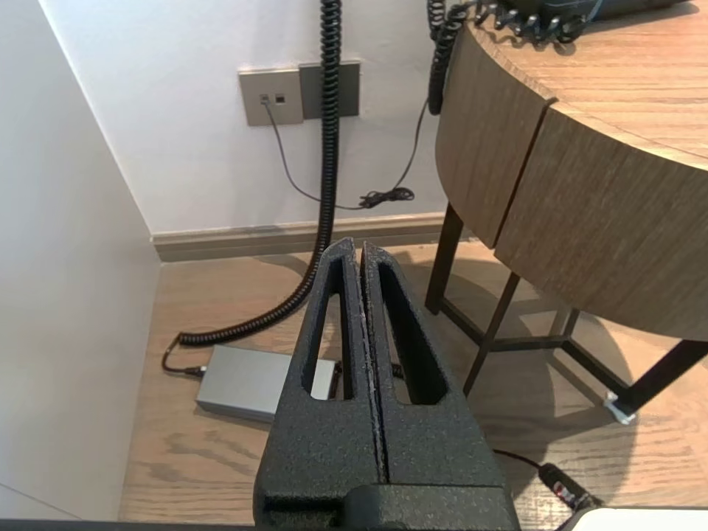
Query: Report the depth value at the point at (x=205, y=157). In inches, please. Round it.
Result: 30
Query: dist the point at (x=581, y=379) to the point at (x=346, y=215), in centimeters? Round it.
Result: 48
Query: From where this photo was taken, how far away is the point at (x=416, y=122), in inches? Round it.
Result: 29
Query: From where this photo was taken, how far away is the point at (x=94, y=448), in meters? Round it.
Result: 0.60
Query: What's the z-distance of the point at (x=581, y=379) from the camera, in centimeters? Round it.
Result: 80
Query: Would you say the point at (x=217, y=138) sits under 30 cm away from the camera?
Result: no
